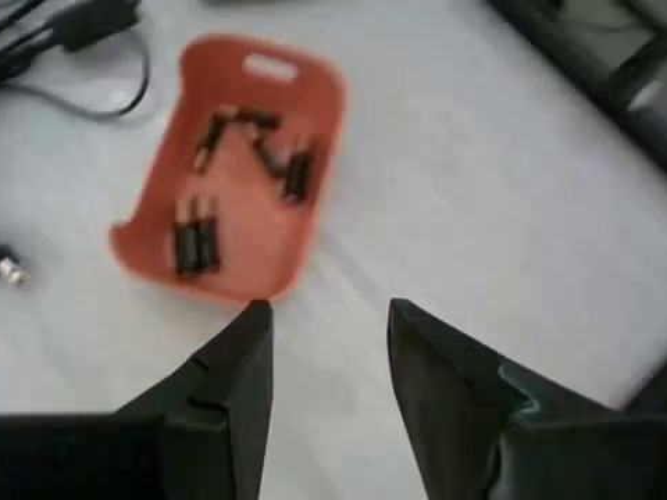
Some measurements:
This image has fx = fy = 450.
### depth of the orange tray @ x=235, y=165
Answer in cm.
The orange tray @ x=235, y=165 sits about 30.6 centimetres away.

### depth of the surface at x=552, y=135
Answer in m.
Roughly 0.348 metres from the viewpoint.

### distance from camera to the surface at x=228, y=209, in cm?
I'd estimate 29.7 centimetres.

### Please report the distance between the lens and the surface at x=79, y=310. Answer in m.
Approximately 0.274 metres.

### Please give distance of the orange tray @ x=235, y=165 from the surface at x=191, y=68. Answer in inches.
2.6 inches

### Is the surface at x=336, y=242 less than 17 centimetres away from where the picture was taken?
nope

